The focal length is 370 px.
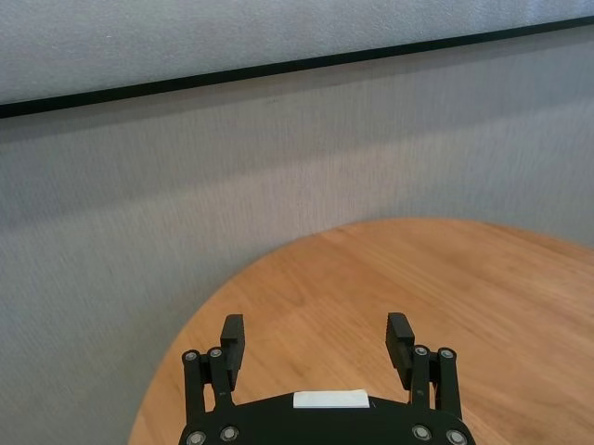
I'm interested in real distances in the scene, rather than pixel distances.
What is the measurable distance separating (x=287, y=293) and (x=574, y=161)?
0.644 m

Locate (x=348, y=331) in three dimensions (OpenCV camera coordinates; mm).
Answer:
(60, 113, 390)

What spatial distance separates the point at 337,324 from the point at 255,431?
311mm

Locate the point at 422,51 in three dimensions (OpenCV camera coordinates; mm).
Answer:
(158, -212, 438)

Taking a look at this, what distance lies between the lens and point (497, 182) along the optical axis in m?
0.652

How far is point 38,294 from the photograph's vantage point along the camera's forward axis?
1.451ft

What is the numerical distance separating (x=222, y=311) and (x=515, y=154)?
0.563m

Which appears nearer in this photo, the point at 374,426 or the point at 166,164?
the point at 374,426

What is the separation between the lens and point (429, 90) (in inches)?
19.83

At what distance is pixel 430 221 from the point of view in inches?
21.76

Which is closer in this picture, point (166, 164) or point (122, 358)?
point (166, 164)

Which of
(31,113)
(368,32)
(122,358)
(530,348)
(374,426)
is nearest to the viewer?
(374,426)

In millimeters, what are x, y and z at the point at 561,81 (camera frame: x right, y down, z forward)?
(435, -235, 585)

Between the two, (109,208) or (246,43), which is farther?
(109,208)

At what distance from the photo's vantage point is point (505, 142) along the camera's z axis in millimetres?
608

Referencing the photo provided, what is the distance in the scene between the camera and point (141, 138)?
398mm

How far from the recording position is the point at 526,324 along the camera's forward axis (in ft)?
1.232

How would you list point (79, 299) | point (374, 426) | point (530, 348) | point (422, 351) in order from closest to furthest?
point (374, 426) → point (422, 351) → point (530, 348) → point (79, 299)

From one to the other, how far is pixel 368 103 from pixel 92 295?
43.9 cm

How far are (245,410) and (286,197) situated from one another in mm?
411

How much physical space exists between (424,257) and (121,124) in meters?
0.400

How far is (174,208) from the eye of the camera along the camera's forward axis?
0.453m

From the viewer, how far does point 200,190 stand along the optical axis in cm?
45.5
